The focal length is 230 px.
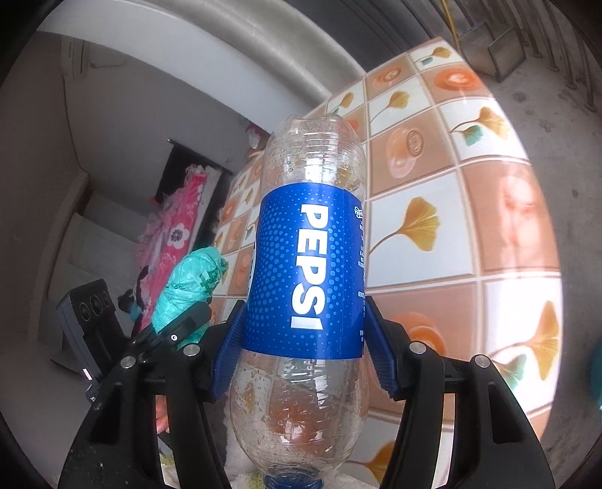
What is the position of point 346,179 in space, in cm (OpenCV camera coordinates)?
(2.1, -3.4, 11.4)

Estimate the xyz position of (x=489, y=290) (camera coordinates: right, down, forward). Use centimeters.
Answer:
(12.0, 2.9, 11.5)

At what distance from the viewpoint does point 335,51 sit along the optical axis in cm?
57.7

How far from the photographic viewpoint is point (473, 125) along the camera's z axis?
0.524 ft

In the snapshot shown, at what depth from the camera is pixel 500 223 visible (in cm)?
12.3

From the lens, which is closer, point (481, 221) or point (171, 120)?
point (481, 221)

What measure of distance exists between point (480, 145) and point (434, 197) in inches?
2.86

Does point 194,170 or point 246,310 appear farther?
point 194,170

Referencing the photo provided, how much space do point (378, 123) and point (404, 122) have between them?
0.05 m

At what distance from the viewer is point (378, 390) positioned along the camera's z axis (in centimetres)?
14.5

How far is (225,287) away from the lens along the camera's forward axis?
0.44m

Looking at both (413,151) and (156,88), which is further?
(156,88)

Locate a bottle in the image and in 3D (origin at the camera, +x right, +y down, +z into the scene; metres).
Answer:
(309, 263), at (0.001, 0.007, 0.097)

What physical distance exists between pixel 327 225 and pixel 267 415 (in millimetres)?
88

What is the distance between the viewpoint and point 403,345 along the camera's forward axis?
0.247ft

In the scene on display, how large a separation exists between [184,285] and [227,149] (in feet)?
7.12

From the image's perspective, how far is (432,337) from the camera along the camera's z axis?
13.5 cm

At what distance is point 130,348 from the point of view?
6.44 inches
